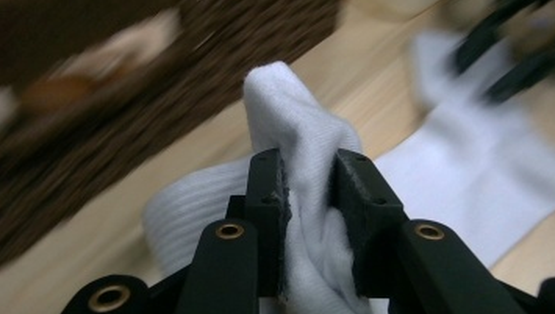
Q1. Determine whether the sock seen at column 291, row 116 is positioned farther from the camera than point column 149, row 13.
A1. No.

